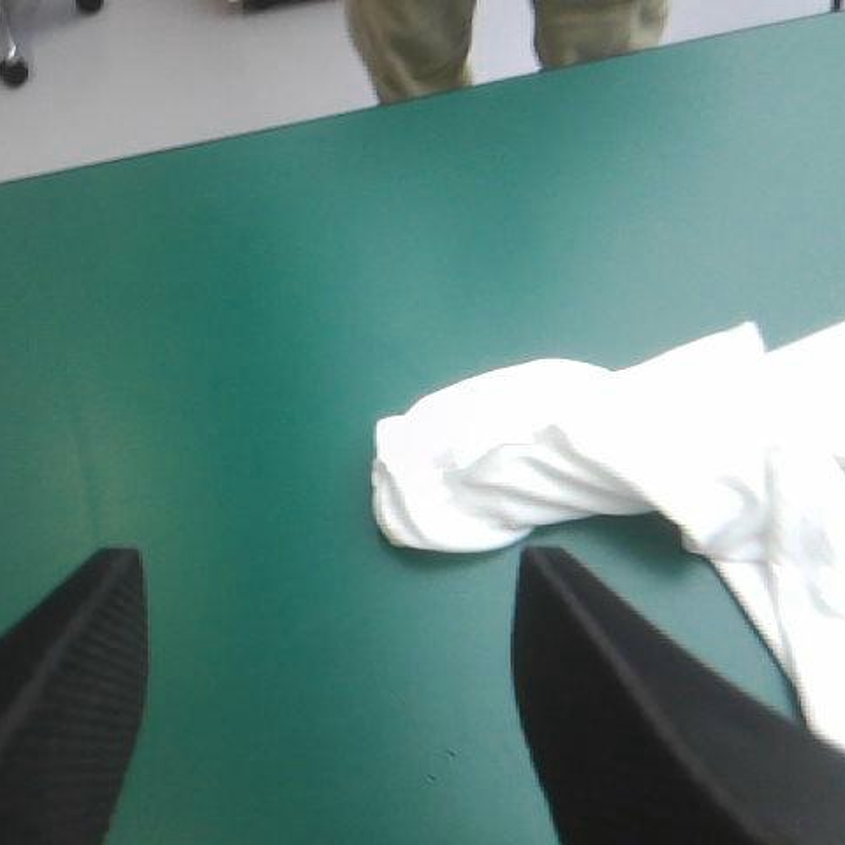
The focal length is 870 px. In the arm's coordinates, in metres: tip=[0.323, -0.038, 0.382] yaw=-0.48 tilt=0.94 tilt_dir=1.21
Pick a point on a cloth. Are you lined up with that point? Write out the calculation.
Cloth: at (763, 449)
Going straight down, the gripper lands at: (452, 827)
Gap right in the picture ≈ 0.167 m
Gap up in the picture ≈ 0.158 m
Picture right, in the arm's axes = (cos(yaw), sin(yaw)) = (cos(-0.48), sin(-0.48)) = (0.887, -0.462)
Picture up, in the arm's axes = (-sin(yaw), cos(yaw)) = (0.462, 0.887)
Move = gap right × picture right + gap up × picture up = 0.167 × (0.887, -0.462) + 0.158 × (0.462, 0.887) = (0.221, 0.063) m
Goal = tip + move = (0.323, -0.038) + (0.221, 0.063) = (0.544, 0.025) m
Distance to move = √(0.221² + 0.063²) = 0.230 m
Lined up (within 0.02 m)? 0.230 ≥ 0.02, so no
